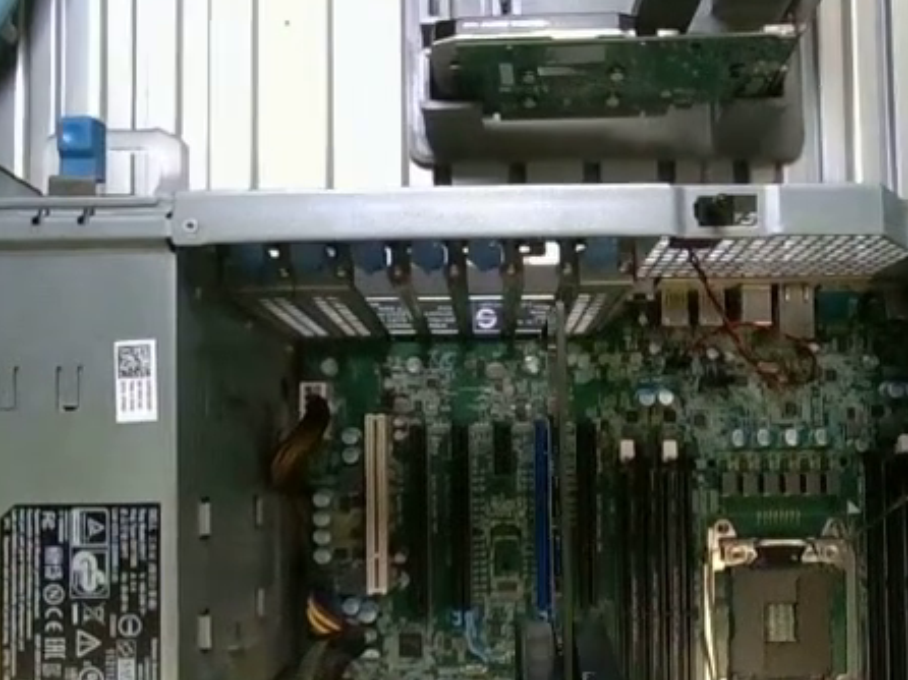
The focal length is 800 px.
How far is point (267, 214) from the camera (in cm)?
24.7
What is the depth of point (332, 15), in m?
0.422
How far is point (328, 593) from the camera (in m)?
0.386
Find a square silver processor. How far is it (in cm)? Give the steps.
Location: (780, 597)
Edge pixels: (705, 624), (860, 624)
Size in the image = 860 - 705 = 155 px
Real size ≈ 7.8 cm
Depth = focal length × real size / size in the image = 800 × 7.8 / 155 = 40.3 cm
